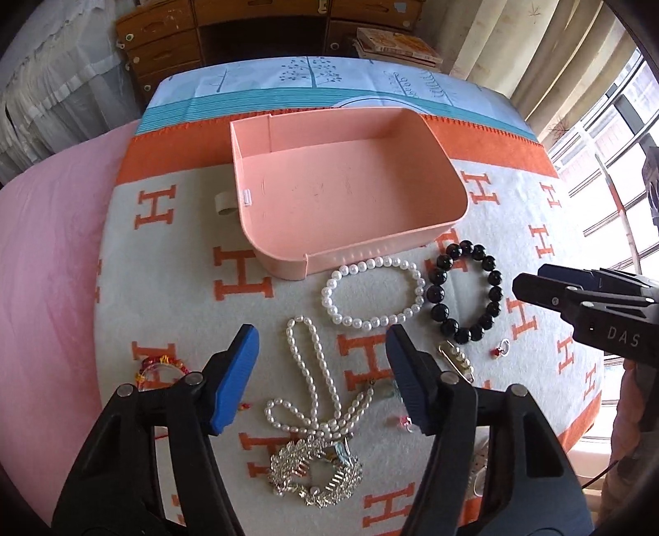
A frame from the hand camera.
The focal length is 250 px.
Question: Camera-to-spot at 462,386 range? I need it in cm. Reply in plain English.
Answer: Measured from the camera, the spot at 462,386 is 6.6 centimetres away.

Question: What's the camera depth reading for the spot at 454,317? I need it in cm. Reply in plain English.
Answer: The spot at 454,317 lies at roughly 19.5 centimetres from the camera.

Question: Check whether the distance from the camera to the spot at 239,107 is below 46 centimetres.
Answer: Yes

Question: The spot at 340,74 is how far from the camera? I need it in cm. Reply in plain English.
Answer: The picture puts the spot at 340,74 at a depth of 29.2 centimetres.

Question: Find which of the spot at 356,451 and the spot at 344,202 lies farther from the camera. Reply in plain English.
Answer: Comparing how far the spot at 356,451 and the spot at 344,202 are from the camera, the farther is the spot at 344,202.

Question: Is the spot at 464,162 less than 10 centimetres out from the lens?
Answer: No

